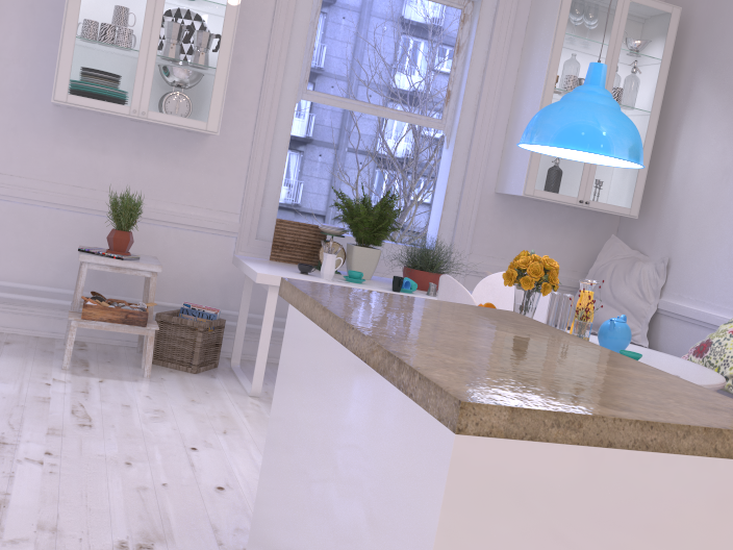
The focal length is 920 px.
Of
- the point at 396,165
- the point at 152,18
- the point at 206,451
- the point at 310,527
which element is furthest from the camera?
the point at 396,165

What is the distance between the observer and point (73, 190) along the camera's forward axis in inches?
201

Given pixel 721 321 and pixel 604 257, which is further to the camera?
pixel 604 257

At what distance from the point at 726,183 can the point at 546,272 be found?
189 cm

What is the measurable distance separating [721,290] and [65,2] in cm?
385

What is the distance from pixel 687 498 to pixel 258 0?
4.46 meters

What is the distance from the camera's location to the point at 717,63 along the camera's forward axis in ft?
17.6

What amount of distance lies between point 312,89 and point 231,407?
84.6 inches

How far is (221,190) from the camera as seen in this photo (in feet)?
17.5

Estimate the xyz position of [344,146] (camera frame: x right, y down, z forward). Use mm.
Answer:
(-212, -1235, 8929)

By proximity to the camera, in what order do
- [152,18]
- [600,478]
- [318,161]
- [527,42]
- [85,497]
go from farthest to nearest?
[318,161]
[527,42]
[152,18]
[85,497]
[600,478]

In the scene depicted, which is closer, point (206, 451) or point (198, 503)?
point (198, 503)

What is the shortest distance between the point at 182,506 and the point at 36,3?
3.11 m

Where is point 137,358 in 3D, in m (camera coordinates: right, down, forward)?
(-1.21, 0.45, 4.96)

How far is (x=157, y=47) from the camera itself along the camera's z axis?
4741 millimetres

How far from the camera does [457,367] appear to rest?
4.79 ft

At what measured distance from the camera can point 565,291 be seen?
239 inches

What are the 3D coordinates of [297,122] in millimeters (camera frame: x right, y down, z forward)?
(-647, -1433, 8766)

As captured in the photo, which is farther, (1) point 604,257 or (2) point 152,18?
(1) point 604,257

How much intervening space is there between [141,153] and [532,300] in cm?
247

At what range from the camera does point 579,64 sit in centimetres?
543

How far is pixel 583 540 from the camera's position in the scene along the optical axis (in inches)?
50.8

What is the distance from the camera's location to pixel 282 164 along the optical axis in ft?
17.8
